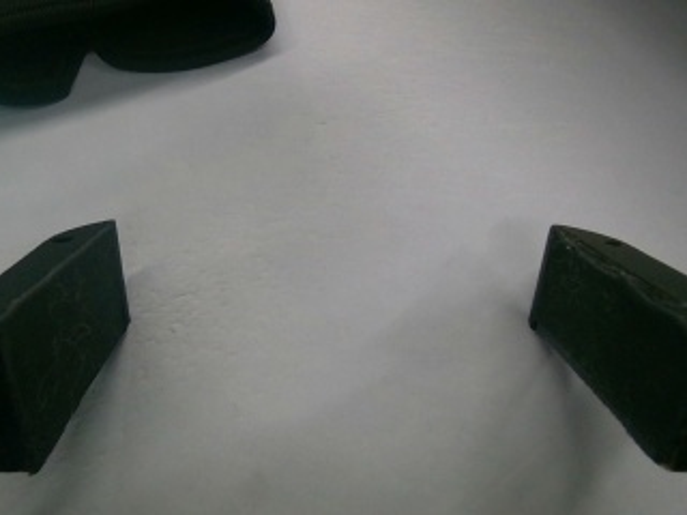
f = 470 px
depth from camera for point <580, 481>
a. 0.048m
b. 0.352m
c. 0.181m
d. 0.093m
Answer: d.
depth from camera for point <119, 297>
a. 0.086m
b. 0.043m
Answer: a.
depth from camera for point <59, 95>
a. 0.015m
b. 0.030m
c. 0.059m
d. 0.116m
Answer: d.
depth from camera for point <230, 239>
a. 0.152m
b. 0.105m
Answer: b.
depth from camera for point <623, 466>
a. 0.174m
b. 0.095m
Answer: b.
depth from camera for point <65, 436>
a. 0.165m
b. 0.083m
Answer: b.
